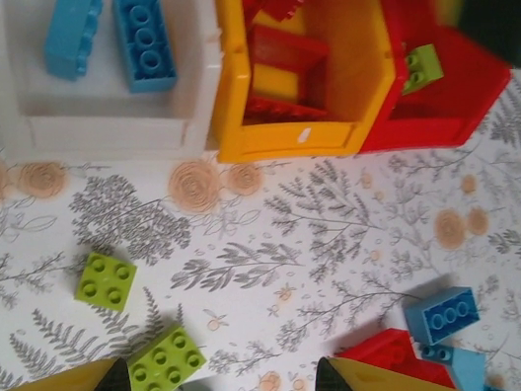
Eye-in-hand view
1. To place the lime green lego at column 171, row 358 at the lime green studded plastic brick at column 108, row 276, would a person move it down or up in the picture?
up
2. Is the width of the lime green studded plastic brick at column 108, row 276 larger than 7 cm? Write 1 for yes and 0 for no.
0
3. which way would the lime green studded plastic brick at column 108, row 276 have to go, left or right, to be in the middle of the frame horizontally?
right
